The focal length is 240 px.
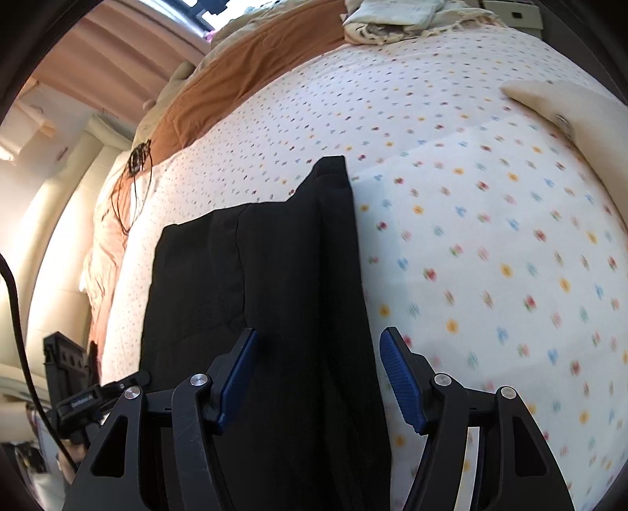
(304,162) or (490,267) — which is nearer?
(490,267)

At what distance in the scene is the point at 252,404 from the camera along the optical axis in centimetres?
11.4

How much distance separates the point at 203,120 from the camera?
0.579 meters

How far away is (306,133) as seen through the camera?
0.936 ft

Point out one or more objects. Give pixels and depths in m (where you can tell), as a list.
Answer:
- black cable [133, 177]
- garment [274, 275]: 0.137 m
- cream pillow [568, 114]

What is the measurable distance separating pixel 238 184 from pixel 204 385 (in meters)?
0.319

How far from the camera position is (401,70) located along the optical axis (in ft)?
0.784

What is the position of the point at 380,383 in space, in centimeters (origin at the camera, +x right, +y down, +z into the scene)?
(3.8, 6.8, 13.3)

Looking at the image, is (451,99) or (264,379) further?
(451,99)

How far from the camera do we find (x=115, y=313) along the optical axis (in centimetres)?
49.9

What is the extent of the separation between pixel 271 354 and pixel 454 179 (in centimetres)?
17.3

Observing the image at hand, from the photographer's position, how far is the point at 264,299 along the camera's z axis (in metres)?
0.132

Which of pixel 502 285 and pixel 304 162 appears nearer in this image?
pixel 502 285

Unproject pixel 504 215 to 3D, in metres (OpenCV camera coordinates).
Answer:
(0.123, -0.037, 0.122)

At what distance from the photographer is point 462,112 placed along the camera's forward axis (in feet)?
0.546

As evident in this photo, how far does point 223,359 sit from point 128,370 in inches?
17.73

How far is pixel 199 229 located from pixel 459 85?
1.072 ft

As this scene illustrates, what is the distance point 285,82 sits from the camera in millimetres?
419
